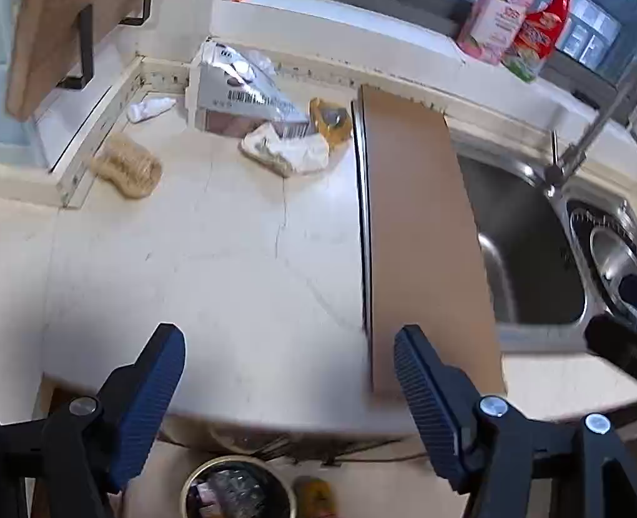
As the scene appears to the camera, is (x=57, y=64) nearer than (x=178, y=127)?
Yes

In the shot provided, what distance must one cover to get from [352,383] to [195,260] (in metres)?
0.219

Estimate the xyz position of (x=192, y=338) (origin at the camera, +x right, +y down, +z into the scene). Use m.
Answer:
(-0.127, 0.082, 0.373)

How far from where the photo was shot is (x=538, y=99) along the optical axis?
721 millimetres

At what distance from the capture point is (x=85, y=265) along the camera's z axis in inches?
14.94

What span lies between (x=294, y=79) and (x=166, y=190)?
34.7 cm

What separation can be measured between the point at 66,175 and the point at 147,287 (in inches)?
7.30

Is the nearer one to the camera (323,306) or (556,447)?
(556,447)

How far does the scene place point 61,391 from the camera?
12.86 inches

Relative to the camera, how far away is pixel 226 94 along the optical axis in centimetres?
48.5

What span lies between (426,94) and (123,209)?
0.606 m

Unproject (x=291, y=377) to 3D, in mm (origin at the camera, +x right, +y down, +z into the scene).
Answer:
(-26, 121, 379)

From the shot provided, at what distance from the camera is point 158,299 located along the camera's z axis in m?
0.384

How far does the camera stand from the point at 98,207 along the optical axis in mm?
421

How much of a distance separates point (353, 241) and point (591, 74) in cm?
87.3

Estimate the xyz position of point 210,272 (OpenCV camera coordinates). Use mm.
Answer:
(-120, 15, 416)

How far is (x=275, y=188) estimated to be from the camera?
50.3 centimetres

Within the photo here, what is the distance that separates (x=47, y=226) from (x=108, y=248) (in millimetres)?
97

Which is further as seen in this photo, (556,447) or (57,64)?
(57,64)

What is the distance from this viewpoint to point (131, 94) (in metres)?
0.540

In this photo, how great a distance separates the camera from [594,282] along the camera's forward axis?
61.7cm

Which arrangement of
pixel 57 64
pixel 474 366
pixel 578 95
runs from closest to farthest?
1. pixel 57 64
2. pixel 474 366
3. pixel 578 95

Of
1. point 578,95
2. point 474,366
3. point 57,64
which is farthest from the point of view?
point 578,95
